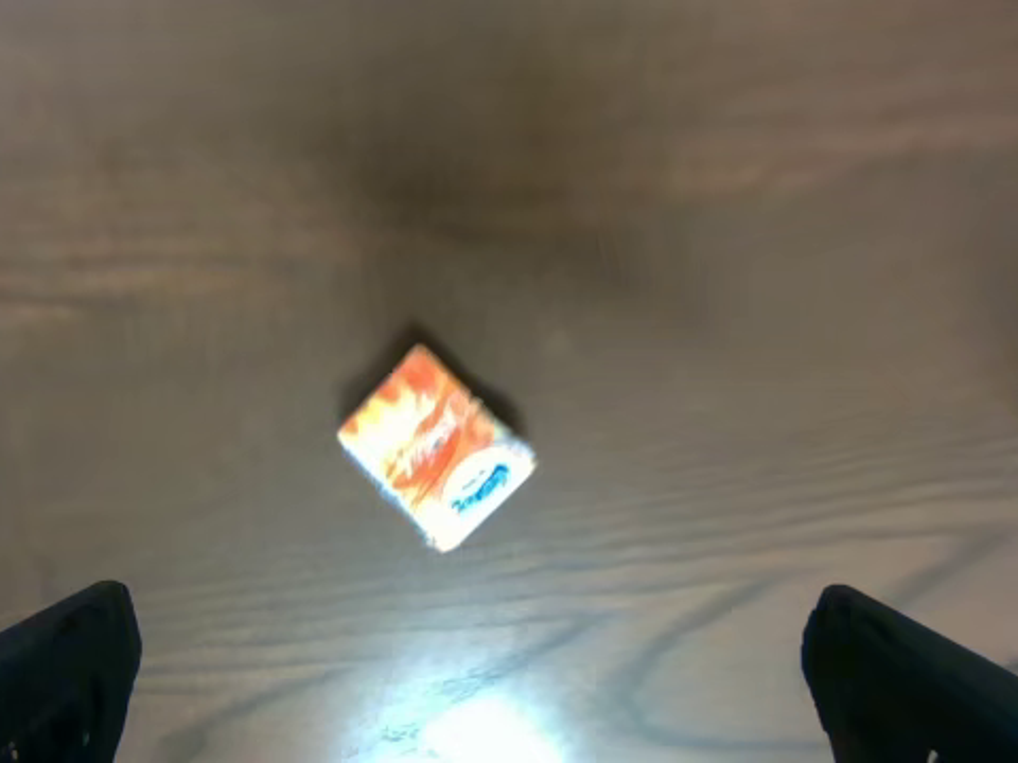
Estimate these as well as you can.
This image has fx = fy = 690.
How wide do my fingers need to spread to hold the small orange box, in centimetres?
7.1 cm
Looking at this photo, what's the depth of the small orange box, in centimetres?
28.9 cm
